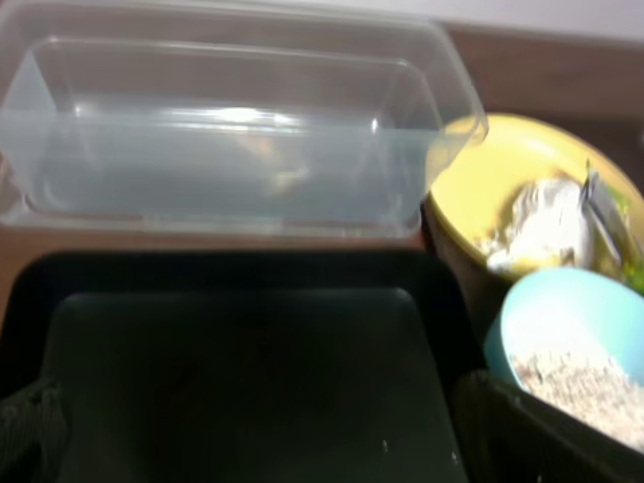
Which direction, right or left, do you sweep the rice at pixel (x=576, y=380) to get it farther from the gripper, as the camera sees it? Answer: right
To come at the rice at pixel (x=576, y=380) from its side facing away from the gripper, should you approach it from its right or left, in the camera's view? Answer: right
